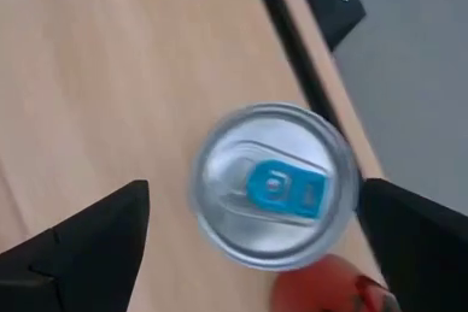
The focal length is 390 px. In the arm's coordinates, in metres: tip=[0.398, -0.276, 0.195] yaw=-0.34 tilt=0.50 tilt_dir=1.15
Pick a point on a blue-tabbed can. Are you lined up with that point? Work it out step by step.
Blue-tabbed can: pixel (276, 187)
Where the gripper would land: (256, 192)
Error right in the image ≈ 0.006 m
Error up in the image ≈ 0.001 m
Image right, in the arm's axes = (cos(yaw), sin(yaw)) = (cos(-0.34), sin(-0.34)) = (0.943, -0.333)
Image up, in the arm's axes = (-sin(yaw), cos(yaw)) = (0.333, 0.943)
Move = error right × image right + error up × image up = 0.006 × (0.943, -0.333) + 0.001 × (0.333, 0.943) = (0.006, -0.001) m
New position = tip + move = (0.398, -0.276) + (0.006, -0.001) = (0.404, -0.277) m
Distance to move = √(0.006² + (-0.001)²) = 0.006 m
Lined up (within 0.02 m)? 0.006 < 0.02, so yes
